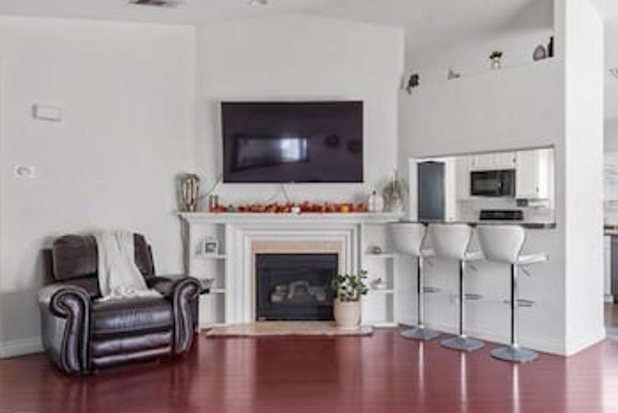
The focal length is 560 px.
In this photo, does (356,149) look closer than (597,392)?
No

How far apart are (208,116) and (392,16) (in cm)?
201

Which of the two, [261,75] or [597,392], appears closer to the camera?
[597,392]

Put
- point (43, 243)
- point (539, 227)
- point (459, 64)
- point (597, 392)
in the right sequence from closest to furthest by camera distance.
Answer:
point (597, 392) → point (539, 227) → point (43, 243) → point (459, 64)

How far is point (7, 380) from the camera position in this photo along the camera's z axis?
4187mm

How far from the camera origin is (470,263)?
4.88m

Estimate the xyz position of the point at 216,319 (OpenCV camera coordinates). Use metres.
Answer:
(-0.87, 1.11, 5.59)

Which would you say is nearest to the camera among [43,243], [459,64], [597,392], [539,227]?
[597,392]

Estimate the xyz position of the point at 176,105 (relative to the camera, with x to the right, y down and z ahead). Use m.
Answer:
(-1.23, -0.96, 5.64)

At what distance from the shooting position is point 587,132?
4.37 m

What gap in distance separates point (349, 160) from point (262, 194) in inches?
36.4

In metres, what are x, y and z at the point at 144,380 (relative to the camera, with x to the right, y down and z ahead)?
(-1.10, 1.19, 3.96)

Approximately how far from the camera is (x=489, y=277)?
4709 millimetres

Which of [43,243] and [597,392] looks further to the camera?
[43,243]

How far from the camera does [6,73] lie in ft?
16.8

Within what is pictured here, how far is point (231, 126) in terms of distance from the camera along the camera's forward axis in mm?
5571

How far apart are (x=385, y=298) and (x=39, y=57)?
3.73 m

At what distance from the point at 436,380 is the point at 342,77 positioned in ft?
10.4

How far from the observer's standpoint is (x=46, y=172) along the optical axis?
5.18 metres

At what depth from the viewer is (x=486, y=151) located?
4.70m

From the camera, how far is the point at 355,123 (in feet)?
17.8

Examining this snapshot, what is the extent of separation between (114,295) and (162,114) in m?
1.86

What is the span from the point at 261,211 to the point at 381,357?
75.1 inches
